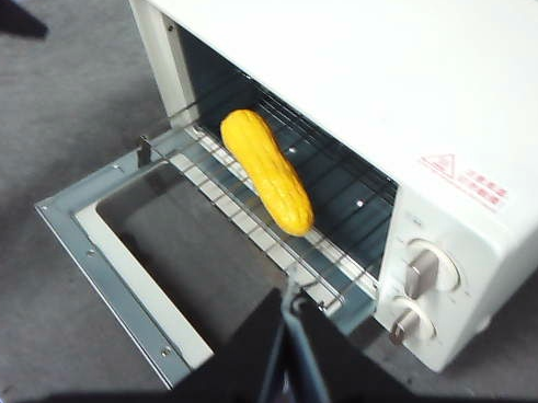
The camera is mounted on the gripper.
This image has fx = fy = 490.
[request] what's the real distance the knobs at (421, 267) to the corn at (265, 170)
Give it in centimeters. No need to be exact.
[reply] ~16 centimeters.
